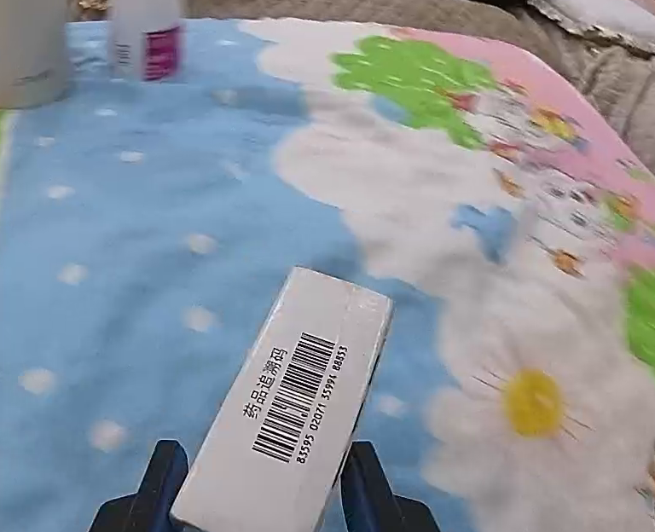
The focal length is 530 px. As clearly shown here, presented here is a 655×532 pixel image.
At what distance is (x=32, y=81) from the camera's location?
0.892ft

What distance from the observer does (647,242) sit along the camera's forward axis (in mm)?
303

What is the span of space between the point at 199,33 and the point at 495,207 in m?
0.26

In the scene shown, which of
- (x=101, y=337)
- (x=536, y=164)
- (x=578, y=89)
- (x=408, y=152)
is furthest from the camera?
(x=578, y=89)

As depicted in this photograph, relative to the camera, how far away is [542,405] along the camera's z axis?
0.20 metres

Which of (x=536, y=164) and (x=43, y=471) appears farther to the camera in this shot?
(x=536, y=164)

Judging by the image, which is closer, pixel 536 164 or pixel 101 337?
pixel 101 337

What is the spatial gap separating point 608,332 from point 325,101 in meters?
0.21

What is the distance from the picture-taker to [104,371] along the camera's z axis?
0.17m

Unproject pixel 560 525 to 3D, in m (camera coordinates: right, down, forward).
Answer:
(0.090, 0.092, 0.165)

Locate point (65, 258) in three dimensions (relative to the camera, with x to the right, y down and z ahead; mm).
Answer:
(-107, -5, 198)

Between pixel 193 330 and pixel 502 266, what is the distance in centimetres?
15.0

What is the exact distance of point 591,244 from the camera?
0.925 ft

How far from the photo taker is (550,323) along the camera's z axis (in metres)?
0.23

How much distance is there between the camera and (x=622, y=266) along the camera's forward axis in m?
0.28

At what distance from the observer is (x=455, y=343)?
213 mm

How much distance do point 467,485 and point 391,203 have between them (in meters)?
0.14

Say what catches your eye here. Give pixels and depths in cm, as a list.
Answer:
- barcode (292, 425): 10.2 cm
- cartoon-print blanket (101, 254): 20.3 cm
- magenta label (161, 54): 31.0 cm
